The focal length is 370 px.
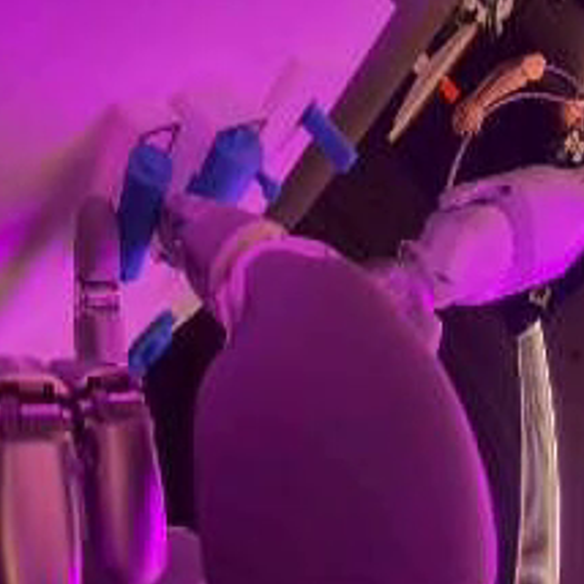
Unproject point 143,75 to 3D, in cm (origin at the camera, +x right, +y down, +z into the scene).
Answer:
(-4.3, -5.6, 10.3)

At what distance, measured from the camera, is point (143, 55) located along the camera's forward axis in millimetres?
97

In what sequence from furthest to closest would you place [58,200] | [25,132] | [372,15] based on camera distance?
[372,15]
[58,200]
[25,132]

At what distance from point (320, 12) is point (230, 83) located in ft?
0.220

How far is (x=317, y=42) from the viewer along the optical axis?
20.5cm

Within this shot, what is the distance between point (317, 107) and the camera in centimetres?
24.6

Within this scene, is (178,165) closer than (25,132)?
No

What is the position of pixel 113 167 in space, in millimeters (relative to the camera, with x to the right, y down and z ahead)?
(-58, -35, 112)

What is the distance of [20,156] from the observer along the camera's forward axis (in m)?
0.078

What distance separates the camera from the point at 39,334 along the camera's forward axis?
150 mm

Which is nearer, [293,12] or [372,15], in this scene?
[293,12]

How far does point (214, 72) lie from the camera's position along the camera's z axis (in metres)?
0.137

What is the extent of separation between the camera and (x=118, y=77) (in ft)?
0.308

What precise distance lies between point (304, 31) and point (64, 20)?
5.53 inches

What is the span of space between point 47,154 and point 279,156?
8.45 inches

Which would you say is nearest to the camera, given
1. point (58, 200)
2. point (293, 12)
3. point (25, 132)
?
point (25, 132)

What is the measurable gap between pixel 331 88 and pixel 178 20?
21.7cm

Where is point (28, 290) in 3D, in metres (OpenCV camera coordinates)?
(-0.103, -0.002, 0.120)

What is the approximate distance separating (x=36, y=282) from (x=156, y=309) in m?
0.192

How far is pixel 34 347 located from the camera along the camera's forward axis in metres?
0.153

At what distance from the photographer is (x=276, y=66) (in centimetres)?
18.1
